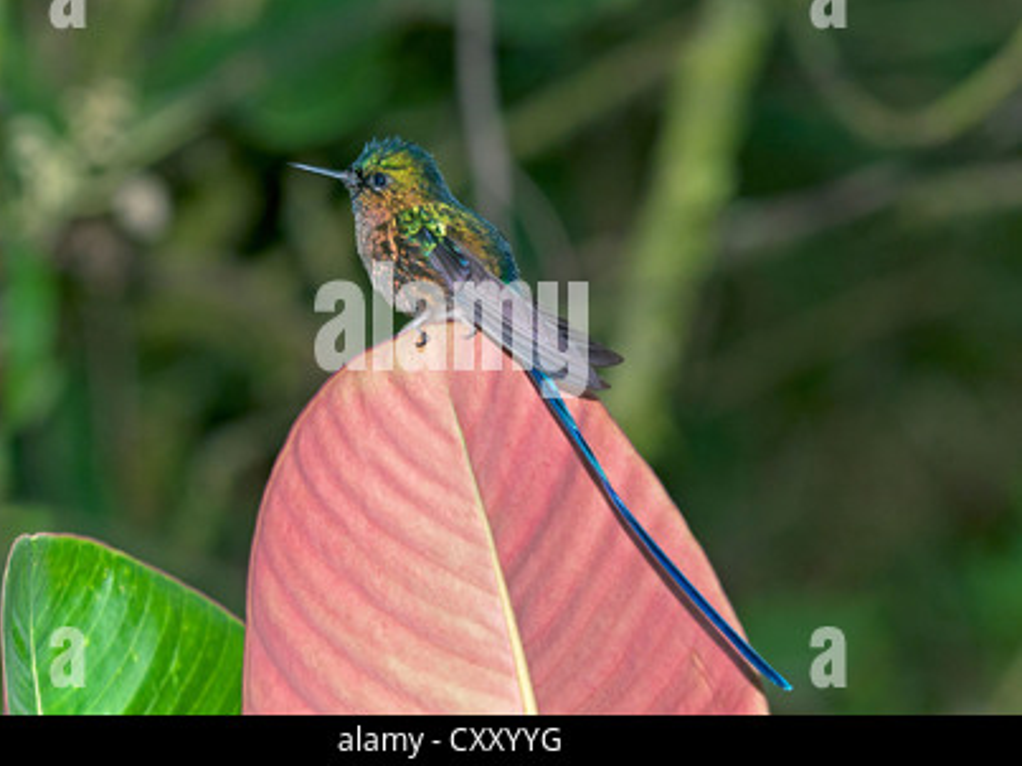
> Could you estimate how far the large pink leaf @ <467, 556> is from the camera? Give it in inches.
18.2 inches, roughly.
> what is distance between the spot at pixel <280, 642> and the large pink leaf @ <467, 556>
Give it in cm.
That's roughly 4.3 centimetres.
